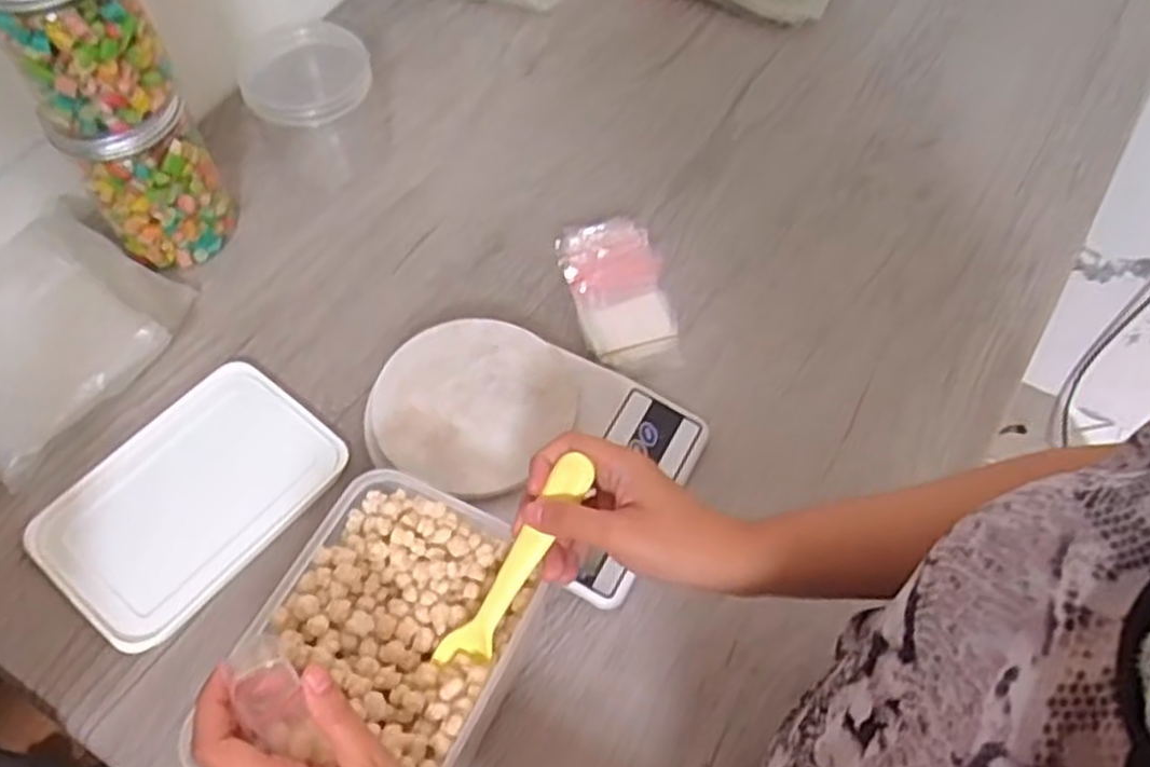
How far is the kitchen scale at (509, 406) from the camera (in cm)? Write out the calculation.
Opposite edges: (415, 334), (683, 483)
Real size ≈ 20.5 cm
Size in pixels = √((683 - 415)² + (483 - 334)²) = 307 px
Focal length ≈ 840 px
Depth = focal length × real size / size in pixels = 840 × 20.5 / 307 = 56.1 cm
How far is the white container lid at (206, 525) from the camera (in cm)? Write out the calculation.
Opposite edges: (71, 604), (293, 397)
Real size ≈ 20.3 cm
Size in pixels = √((293 - 71)² + (604 - 397)²) = 304 px
Depth = focal length × real size / size in pixels = 840 × 20.3 / 304 = 56.1 cm
